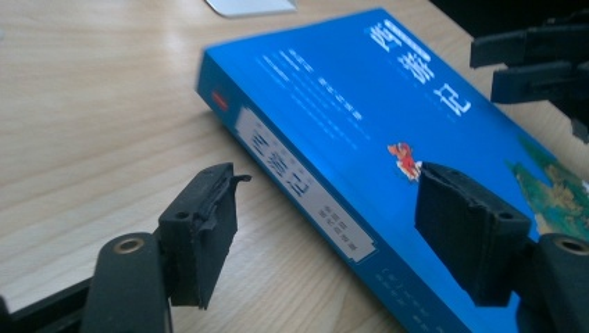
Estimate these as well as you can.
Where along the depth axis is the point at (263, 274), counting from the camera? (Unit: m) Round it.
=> I'd estimate 0.14 meters.
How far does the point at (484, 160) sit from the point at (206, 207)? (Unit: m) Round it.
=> Approximately 0.17 meters.
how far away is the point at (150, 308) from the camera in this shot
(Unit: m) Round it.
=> 0.05 meters, roughly.
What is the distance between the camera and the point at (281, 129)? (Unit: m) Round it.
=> Its depth is about 0.13 meters.
